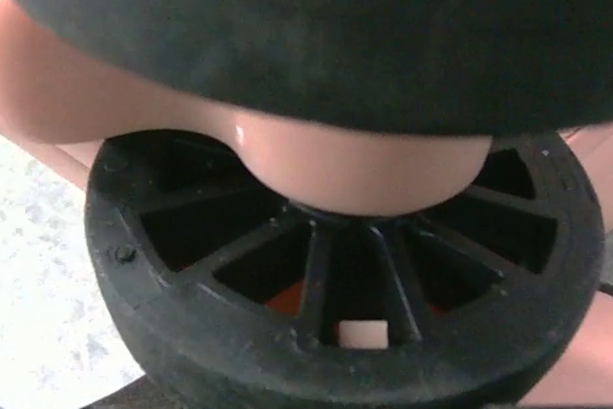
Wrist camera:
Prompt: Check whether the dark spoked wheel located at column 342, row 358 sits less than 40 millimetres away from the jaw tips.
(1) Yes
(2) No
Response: (2)

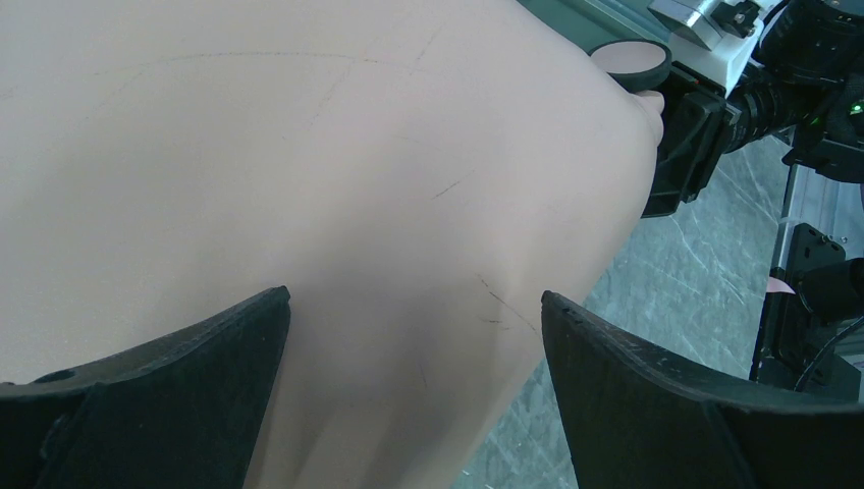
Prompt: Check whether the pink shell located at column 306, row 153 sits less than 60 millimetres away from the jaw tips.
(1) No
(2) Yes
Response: (1)

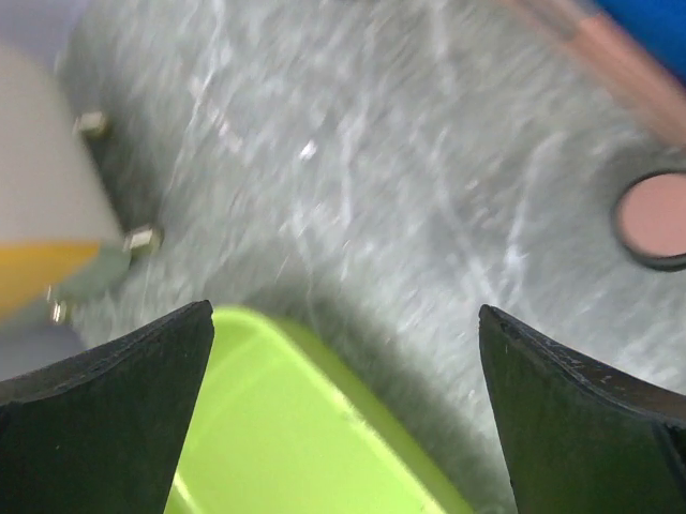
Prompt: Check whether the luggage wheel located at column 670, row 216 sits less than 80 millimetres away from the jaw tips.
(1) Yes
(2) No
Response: (2)

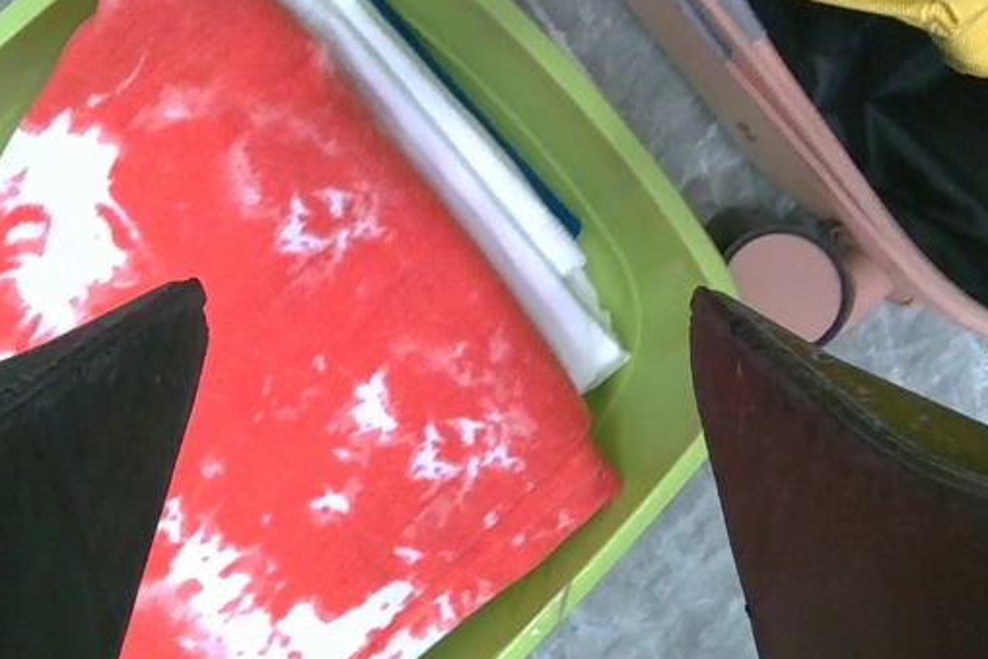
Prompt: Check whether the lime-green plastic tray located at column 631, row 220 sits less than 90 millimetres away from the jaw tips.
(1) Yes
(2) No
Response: (2)

